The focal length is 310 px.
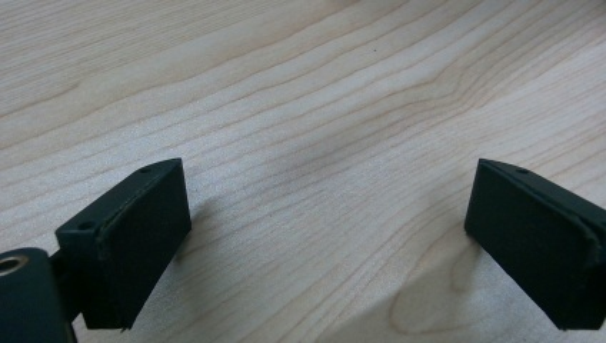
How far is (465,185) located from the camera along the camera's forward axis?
124 mm

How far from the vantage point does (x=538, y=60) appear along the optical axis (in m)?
0.155

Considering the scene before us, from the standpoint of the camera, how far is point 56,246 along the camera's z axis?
110mm

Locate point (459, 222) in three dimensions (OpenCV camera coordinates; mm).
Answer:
(60, 19, 117)

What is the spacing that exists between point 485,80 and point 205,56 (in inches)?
5.38

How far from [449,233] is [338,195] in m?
0.044

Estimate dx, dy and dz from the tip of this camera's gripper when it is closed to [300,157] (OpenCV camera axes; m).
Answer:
(-0.011, -0.012, 0.015)

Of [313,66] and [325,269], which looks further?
[313,66]

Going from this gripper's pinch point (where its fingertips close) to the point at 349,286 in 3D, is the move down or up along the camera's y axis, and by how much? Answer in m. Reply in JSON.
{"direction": "down", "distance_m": 0.033}

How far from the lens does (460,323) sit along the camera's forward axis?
0.102 metres

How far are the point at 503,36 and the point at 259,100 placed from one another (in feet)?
0.440

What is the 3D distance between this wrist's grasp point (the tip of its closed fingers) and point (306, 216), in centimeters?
1.4

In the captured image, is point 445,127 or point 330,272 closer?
point 330,272

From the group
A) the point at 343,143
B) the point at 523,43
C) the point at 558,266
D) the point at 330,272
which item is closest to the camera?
the point at 558,266

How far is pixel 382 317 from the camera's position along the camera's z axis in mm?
102

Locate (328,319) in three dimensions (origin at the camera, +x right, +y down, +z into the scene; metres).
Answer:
(0.009, 0.049, 0.102)

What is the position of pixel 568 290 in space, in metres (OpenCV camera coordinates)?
(0.056, 0.025, 0.064)

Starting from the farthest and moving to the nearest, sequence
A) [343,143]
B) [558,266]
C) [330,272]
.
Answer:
1. [343,143]
2. [330,272]
3. [558,266]

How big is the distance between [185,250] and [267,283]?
0.106 ft

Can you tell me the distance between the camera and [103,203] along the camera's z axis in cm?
6.9

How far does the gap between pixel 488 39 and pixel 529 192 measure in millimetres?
124

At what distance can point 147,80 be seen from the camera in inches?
5.67

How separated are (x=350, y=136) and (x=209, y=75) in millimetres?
73

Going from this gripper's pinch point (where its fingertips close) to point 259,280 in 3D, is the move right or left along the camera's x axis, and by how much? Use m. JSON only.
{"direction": "left", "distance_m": 0.025}

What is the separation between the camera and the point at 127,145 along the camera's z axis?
0.129 m

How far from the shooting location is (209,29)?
0.160m
